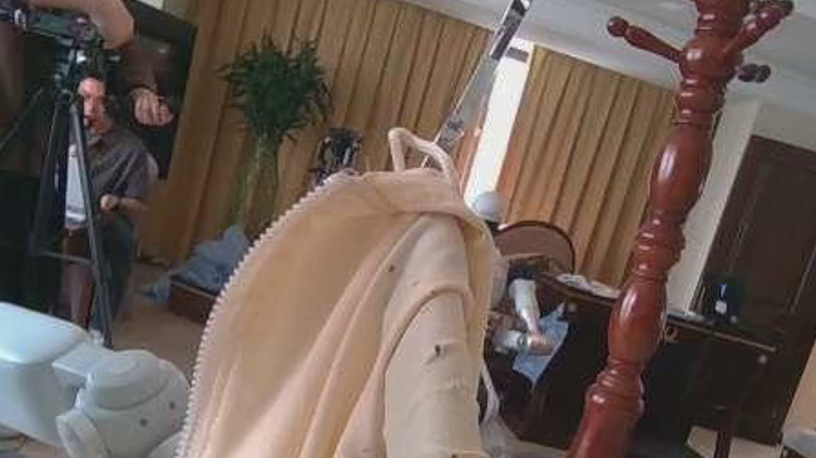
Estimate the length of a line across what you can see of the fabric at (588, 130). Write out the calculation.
Real span ≈ 117.5 cm
Edges: (560, 227), (607, 69)
Apparent span = √((607 - 560)² + (227 - 69)²) = 165 px
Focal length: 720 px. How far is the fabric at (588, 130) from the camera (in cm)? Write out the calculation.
Depth = focal length · real span / apparent span = 720 · 117.5 / 165 = 512.7 cm
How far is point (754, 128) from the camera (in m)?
4.832
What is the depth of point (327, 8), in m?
4.738
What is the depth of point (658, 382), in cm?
393.3
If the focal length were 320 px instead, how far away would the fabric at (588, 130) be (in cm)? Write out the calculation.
Depth = focal length · real span / apparent span = 320 · 117.5 / 165 = 227.9 cm
